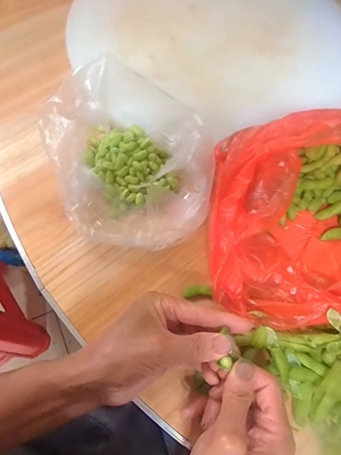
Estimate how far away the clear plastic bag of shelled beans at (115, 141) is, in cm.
38.5
